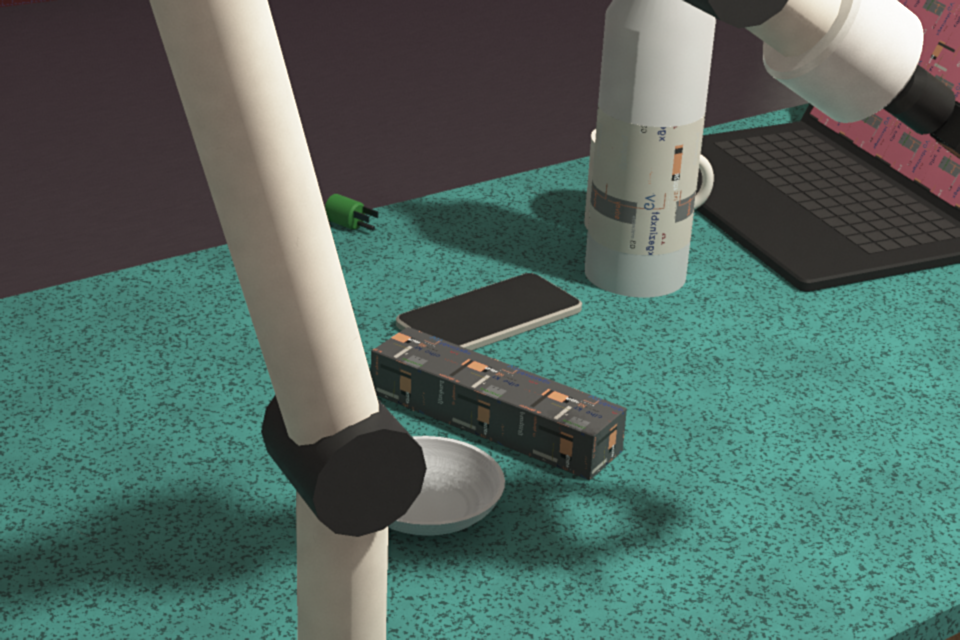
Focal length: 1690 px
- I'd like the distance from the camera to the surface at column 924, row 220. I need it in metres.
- roughly 1.56 metres
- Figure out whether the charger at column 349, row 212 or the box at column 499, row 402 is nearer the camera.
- the box
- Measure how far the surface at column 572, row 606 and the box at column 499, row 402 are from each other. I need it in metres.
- roughly 0.19 metres
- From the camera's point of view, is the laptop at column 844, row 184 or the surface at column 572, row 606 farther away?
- the laptop at column 844, row 184
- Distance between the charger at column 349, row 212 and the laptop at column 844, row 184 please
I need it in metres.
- roughly 0.48 metres
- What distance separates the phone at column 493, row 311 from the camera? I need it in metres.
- roughly 1.38 metres
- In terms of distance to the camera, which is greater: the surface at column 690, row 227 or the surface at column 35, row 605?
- the surface at column 690, row 227
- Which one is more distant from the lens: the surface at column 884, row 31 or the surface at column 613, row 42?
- the surface at column 613, row 42
